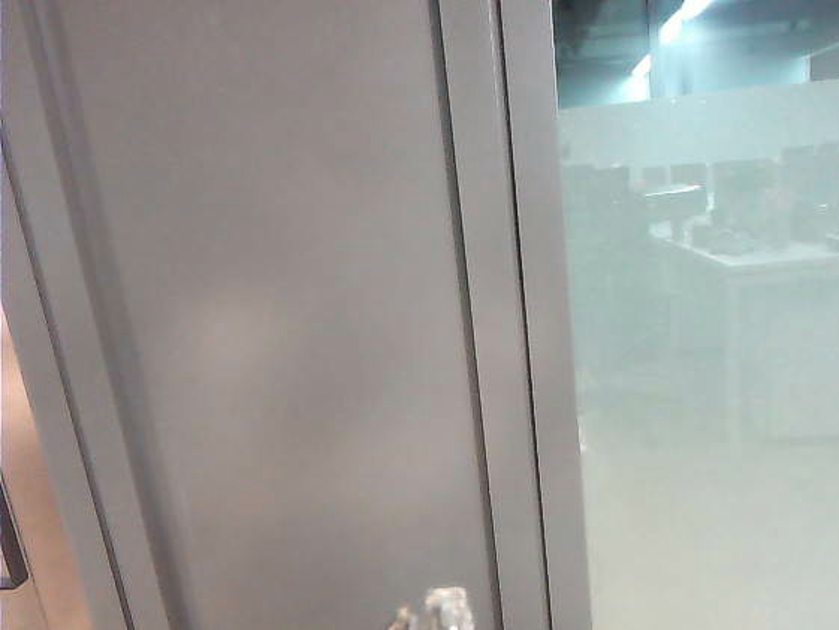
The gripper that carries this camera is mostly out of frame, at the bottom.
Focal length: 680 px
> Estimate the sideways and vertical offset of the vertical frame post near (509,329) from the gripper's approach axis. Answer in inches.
right by 0.6 / down by 3.5
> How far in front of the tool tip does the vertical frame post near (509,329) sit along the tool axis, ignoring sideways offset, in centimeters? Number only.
24.4
